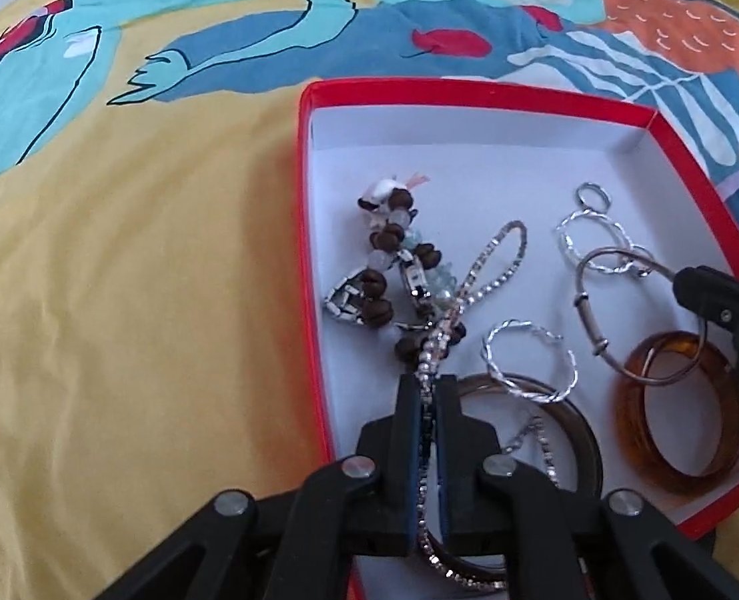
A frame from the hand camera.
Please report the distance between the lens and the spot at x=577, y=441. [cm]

12.9 cm.

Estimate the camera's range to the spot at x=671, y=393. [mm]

139 mm.

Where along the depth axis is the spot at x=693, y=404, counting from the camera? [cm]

13.7 cm.

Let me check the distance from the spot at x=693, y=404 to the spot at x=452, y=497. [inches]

5.6 in.

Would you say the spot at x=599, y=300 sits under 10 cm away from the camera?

No.

